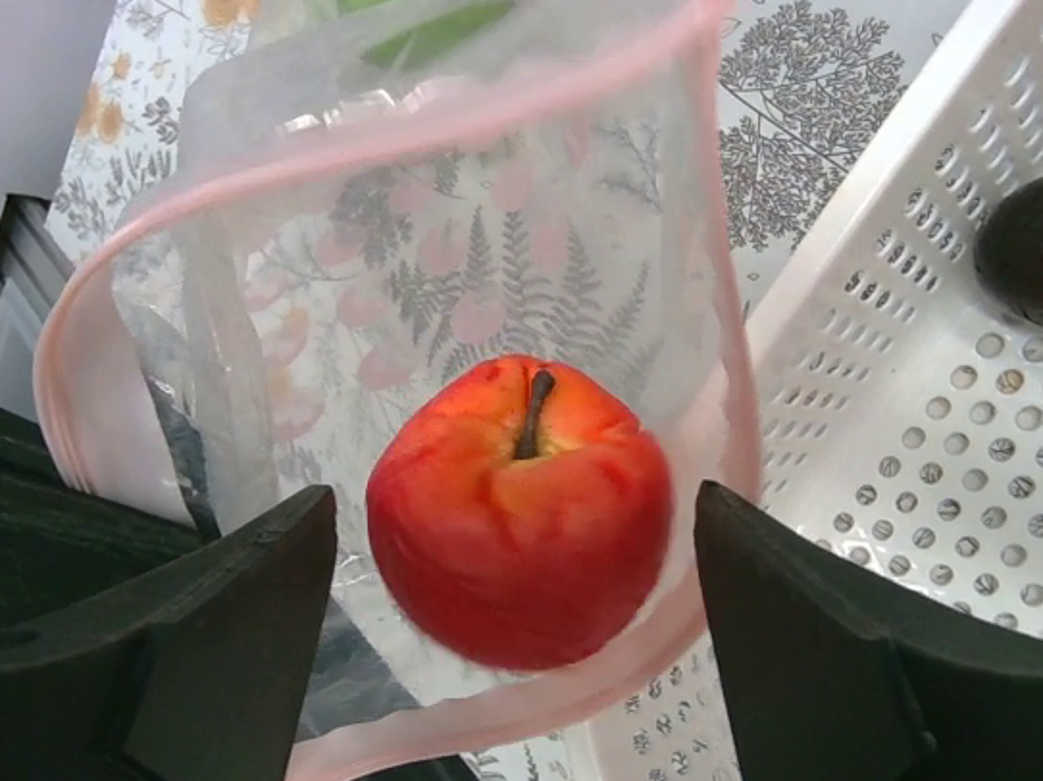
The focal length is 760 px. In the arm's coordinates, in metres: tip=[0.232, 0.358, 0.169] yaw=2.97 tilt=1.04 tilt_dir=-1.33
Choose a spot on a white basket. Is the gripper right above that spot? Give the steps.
White basket: at (951, 445)
Going straight down, the gripper lands at: (515, 503)
Offset right in the picture ≈ 0.063 m
Offset up in the picture ≈ 0.011 m
Picture right, in the arm's axes = (cos(yaw), sin(yaw)) = (cos(2.97), sin(2.97)) = (-0.985, 0.171)
Picture up, in the arm's axes = (-sin(yaw), cos(yaw)) = (-0.171, -0.985)
Move = offset right × picture right + offset up × picture up = 0.063 × (-0.985, 0.171) + 0.011 × (-0.171, -0.985) = (-0.064, 0.000) m
New position = tip + move = (0.232, 0.358) + (-0.064, 0.000) = (0.168, 0.358) m
Length of the move = √((-0.064)² + 0.000²) = 0.064 m
Lined up (within 0.02 m)? 0.064 ≥ 0.02, so no
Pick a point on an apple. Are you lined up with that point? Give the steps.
Apple: at (518, 499)
Going straight down, the gripper lands at: (515, 503)
Offset right in the picture ≈ 0.010 m
Offset up in the picture ≈ 0.003 m
Picture right, in the arm's axes = (cos(yaw), sin(yaw)) = (cos(2.97), sin(2.97)) = (-0.985, 0.171)
Picture up, in the arm's axes = (-sin(yaw), cos(yaw)) = (-0.171, -0.985)
Move = offset right × picture right + offset up × picture up = 0.010 × (-0.985, 0.171) + 0.003 × (-0.171, -0.985) = (-0.010, -0.001) m
New position = tip + move = (0.232, 0.358) + (-0.010, -0.001) = (0.222, 0.357) m
Length of the move = √((-0.010)² + (-0.001)²) = 0.010 m
Lined up (within 0.02 m)? 0.010 < 0.02, so yes
